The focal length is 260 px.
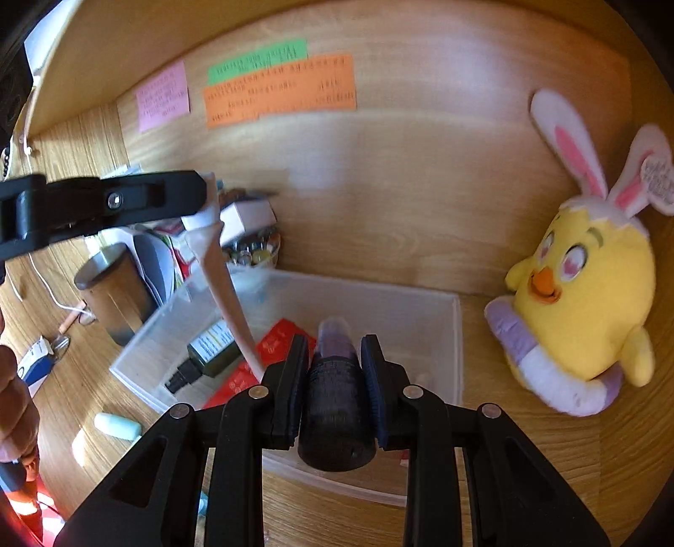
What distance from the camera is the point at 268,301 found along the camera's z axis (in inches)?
10.74

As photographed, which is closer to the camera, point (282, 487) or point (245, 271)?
point (282, 487)

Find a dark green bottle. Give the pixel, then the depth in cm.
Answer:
(209,349), 21.4 cm

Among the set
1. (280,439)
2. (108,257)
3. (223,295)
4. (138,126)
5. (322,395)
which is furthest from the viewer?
(138,126)

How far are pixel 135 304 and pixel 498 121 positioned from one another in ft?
1.476

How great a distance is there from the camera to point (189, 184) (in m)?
0.085

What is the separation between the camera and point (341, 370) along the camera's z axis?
0.096m

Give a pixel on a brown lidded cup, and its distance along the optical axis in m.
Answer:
(111, 286), 0.219 m

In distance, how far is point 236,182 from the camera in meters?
0.330

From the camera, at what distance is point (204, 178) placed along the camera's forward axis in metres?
0.096

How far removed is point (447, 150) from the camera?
0.217 metres

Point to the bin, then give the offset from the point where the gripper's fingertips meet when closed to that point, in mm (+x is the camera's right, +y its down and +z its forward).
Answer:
(457, 337), offset (88, 4, 38)

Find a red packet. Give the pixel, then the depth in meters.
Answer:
[273, 345], 0.235 meters

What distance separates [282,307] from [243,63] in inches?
11.67

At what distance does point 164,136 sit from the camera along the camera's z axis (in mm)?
316

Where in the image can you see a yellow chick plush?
(586, 302)

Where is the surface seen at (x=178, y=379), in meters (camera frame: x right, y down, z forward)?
(-0.144, 0.094, 0.201)

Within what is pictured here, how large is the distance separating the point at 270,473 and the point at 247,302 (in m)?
0.189

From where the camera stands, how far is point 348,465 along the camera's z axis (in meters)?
0.074

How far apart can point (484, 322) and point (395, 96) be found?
0.857 feet

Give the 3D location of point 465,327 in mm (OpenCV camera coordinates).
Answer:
(150, 54, 262)

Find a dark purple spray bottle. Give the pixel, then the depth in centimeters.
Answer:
[335,403], 8.1 centimeters

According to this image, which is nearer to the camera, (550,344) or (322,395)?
(322,395)
